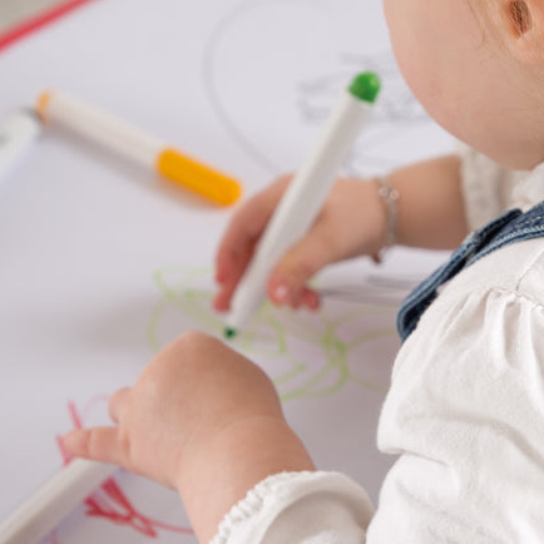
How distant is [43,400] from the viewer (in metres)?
0.53

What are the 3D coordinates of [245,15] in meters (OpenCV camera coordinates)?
(-0.02, -0.19, 0.81)

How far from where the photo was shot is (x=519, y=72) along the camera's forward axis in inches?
16.0

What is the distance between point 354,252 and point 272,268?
56 mm

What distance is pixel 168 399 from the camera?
48cm

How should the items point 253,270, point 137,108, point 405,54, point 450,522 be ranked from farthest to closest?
point 137,108
point 253,270
point 405,54
point 450,522

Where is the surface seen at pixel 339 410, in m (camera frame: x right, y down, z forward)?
(0.03, 0.07, 0.54)

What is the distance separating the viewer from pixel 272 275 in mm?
582

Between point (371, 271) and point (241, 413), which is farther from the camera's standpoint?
point (371, 271)

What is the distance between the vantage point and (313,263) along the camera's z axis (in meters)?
0.59

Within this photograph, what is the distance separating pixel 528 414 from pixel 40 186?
408 mm

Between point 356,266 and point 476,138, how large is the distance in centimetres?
20

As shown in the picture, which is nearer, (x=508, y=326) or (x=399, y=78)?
(x=508, y=326)

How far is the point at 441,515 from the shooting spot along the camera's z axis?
35 cm

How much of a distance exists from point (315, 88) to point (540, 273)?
0.40 metres

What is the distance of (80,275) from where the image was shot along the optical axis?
605mm

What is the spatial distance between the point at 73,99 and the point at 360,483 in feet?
1.14

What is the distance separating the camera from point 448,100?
433 millimetres

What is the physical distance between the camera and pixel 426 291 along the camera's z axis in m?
0.46

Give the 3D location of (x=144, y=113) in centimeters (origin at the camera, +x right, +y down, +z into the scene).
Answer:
(-8, -10, 73)

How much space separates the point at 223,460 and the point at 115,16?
0.46 metres

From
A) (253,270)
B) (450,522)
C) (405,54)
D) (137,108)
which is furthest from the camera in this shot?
(137,108)

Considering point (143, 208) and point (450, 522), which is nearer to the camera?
point (450, 522)
